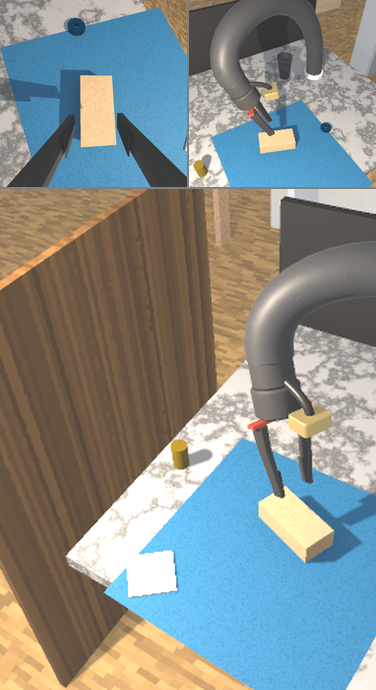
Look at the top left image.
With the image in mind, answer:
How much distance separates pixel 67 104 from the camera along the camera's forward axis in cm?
20.9

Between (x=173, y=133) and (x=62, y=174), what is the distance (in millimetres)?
235

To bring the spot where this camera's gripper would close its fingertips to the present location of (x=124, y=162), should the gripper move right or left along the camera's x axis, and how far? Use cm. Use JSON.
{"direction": "right", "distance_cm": 5.7}

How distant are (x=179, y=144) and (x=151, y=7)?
5.272ft

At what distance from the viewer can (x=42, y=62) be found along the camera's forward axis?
22.0 centimetres

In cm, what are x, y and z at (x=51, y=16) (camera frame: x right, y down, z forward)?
(-9.9, -17.8, 24.2)

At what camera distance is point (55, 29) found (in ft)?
0.78

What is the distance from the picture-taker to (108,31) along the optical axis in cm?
25.0

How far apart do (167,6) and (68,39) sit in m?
1.70

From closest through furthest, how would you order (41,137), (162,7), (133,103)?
(41,137) < (133,103) < (162,7)

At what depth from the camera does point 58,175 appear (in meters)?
0.18

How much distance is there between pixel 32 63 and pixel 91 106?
15.7cm

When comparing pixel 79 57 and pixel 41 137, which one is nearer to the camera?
pixel 41 137

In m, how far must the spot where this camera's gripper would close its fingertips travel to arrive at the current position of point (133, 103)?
0.13

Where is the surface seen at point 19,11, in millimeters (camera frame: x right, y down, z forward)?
(-168, -187, 236)

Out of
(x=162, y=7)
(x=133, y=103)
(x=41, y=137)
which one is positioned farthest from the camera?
(x=162, y=7)

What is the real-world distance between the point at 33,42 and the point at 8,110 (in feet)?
0.49

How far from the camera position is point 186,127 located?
0.743 ft

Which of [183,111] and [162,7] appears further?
[162,7]

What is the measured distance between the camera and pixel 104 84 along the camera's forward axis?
0.18 metres

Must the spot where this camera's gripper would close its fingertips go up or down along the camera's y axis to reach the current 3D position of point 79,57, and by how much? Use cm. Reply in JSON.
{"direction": "up", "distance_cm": 11.4}

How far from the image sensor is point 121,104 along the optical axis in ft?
0.72

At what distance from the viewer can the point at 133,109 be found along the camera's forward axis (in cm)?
22.2

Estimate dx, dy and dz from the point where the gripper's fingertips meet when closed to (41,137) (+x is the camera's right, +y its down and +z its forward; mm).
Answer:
(-100, 48, 67)

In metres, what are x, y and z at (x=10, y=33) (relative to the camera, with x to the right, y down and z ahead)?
(-0.178, -0.128, 0.224)

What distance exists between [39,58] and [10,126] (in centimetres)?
14.3

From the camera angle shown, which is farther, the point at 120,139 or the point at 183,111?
the point at 183,111
